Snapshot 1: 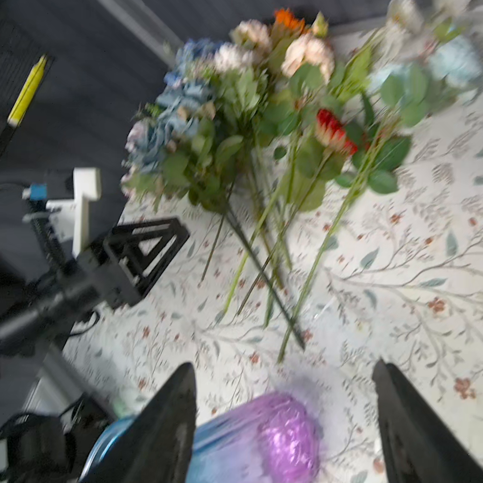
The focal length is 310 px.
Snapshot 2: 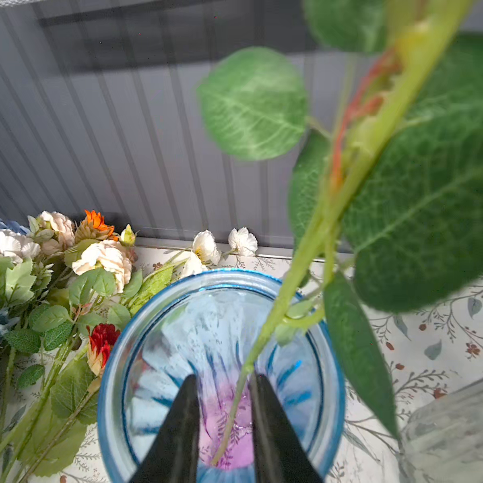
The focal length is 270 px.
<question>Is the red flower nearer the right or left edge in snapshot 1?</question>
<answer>right</answer>
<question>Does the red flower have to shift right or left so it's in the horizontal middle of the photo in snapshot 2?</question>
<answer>right</answer>
